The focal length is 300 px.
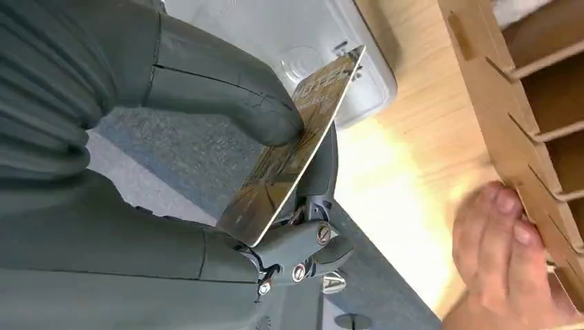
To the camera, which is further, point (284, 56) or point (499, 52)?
point (284, 56)

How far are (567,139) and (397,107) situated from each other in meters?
0.10

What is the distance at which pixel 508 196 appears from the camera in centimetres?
20.3

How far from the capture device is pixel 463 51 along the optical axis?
0.16 meters

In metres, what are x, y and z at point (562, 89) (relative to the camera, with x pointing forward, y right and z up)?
(0.119, 0.109, 0.032)

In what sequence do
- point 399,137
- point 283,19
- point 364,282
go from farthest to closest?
point 364,282 > point 399,137 > point 283,19

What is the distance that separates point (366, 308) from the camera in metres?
2.11

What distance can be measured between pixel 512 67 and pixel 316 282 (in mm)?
1336

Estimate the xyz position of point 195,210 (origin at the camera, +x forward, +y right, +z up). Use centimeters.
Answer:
(157.1, -51.3, -22.7)

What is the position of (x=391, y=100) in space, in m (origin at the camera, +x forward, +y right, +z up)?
(0.177, 0.059, 0.040)

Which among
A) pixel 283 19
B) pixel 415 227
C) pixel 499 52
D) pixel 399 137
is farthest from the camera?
pixel 415 227

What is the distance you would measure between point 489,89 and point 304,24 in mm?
96

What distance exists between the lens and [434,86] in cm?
20.0

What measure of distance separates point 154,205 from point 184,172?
0.35m

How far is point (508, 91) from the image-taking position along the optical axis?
0.12m

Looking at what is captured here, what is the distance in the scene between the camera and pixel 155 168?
1.40 meters

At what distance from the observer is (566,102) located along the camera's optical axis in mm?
114

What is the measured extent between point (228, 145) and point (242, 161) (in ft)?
0.32

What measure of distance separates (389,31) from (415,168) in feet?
0.39

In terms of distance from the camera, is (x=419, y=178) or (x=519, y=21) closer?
(x=519, y=21)

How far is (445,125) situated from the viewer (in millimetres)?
219

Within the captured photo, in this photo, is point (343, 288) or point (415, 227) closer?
point (415, 227)

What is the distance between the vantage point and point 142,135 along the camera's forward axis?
126.1cm
